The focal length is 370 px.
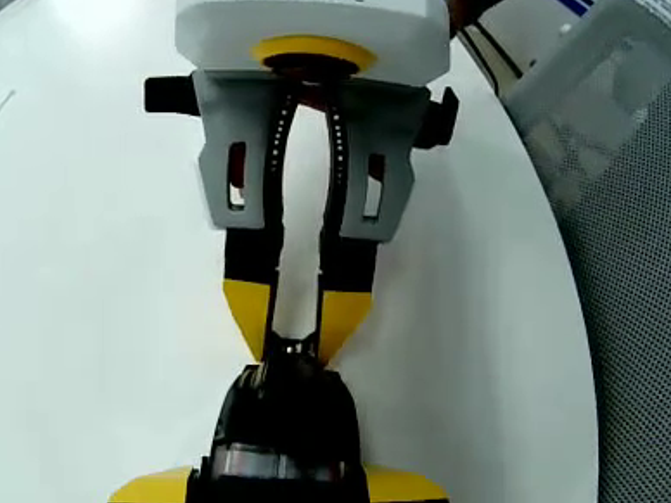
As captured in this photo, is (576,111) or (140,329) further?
(576,111)

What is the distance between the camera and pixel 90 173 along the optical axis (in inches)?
9.19

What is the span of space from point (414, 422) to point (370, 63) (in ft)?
0.537

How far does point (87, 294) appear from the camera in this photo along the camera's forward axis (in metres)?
0.184

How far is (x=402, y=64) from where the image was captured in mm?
81

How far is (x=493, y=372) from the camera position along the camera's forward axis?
19.0 centimetres

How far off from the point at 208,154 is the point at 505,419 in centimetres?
20.1

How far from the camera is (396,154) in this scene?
136 millimetres

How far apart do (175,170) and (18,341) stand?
0.160m

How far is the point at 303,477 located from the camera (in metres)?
0.079

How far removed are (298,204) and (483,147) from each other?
0.568ft

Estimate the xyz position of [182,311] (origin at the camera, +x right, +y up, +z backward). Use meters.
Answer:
(-0.083, -0.032, -0.187)

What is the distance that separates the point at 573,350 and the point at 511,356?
56mm

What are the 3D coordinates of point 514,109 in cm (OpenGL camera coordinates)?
(19.5, 15.5, -34.3)

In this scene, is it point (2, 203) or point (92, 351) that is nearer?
point (92, 351)

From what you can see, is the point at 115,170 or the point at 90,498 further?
the point at 115,170

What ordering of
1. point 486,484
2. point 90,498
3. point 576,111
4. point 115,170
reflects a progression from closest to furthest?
point 90,498, point 486,484, point 115,170, point 576,111

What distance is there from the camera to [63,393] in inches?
5.94

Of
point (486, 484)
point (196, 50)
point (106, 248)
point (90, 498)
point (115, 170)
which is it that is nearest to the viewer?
point (196, 50)

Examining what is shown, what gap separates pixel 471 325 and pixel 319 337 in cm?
9.7

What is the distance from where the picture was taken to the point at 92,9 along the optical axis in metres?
0.446

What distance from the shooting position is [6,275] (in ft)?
0.593

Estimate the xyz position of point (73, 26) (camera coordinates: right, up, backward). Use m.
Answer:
(-0.407, 0.391, -0.406)
